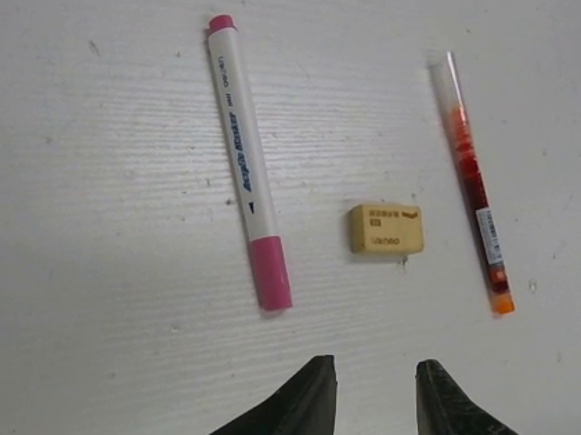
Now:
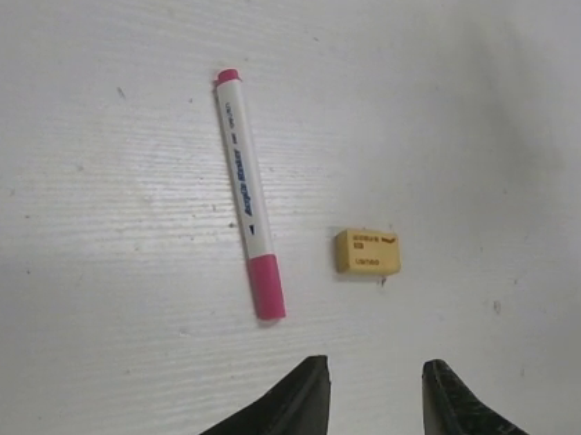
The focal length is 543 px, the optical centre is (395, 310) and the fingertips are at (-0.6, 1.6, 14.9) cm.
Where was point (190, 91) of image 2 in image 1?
[176, 43]
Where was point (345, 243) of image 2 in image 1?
[360, 220]
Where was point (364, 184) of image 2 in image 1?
[382, 149]
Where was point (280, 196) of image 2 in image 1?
[284, 165]
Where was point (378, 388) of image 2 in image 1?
[398, 382]
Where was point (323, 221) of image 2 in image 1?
[335, 194]
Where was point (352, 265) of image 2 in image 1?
[368, 245]
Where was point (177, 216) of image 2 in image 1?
[165, 193]
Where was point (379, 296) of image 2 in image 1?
[400, 278]
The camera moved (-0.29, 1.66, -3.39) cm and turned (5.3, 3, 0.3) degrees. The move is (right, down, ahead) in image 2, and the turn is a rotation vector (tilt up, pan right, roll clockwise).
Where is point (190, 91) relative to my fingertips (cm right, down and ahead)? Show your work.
Match in image 1: (176, 43)
Lens distortion: small
Corrected for the turn = (176, 43) rotated by (-5.3, -3, -0.3) degrees = (151, 99)
Disparity in x = 151 - 190 = -39 px
Pixels from centre = 151 - 395 = -244 px
Depth = (focal length * move right - pixels from centre * move ahead) / disparity = (543 * (-0.29) - (-244) * (-3.39)) / (-39) = (-157.47 - 827.16) / (-39) = -984.63 / (-39) = 25.2 cm
Right of the camera: about -9.6 cm
Down from the camera: about -10.3 cm
From the fingertips = (right, down, depth) - fingertips = (-9.6, -10.3, 25.2) - (-0.6, 1.6, 14.9) = (-9.0, -11.9, 10.3) cm
Between the fingers? no
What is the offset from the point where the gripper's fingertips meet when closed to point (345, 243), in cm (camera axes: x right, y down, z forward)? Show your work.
Match in image 1: (360, 220)
Lens distortion: small
Corrected for the turn = (360, 220) rotated by (-5.3, -3, -0.3) degrees = (332, 271)
Disparity in y = 271 - 243 = 28 px
Pixels from centre = 271 - 310 = -39 px
Depth = (focal length * move down - pixels from centre * move ahead) / disparity = (543 * 1.66 - (-39) * (-3.39)) / 28 = (901.38 - 132.21) / 28 = 769.17 / 28 = 27.5 cm
Right of the camera = (x - centre x) * depth / focal length = (345 - 395) * 27.5 / 543 = -2.5 cm
Down from the camera = (y - centre y) * depth / focal length = (243 - 310) * 27.5 / 543 = -3.4 cm
From the fingertips = (right, down, depth) - fingertips = (-2.5, -3.4, 27.5) - (-0.6, 1.6, 14.9) = (-1.9, -5.0, 12.6) cm
Between the fingers? no
